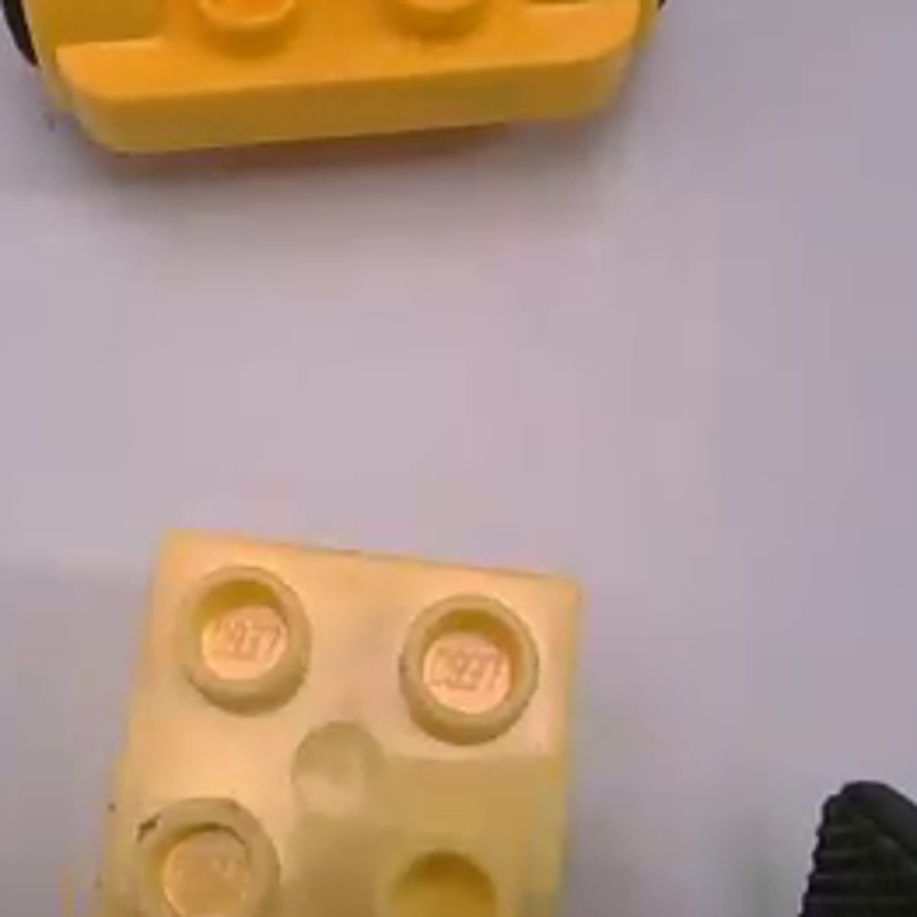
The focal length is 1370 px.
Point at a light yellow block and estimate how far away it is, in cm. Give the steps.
Pixel: (334, 869)
Edge pixels: (104, 857), (557, 900)
Apparent size = √((557 − 104)² + (900 − 857)²) = 455 px
Real size ≈ 3.0 cm
Depth = focal length × real size ÷ apparent size = 1370 × 3.0 ÷ 455 = 9.0 cm
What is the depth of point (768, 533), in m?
0.120
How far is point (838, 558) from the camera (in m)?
0.118
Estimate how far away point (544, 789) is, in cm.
9.3
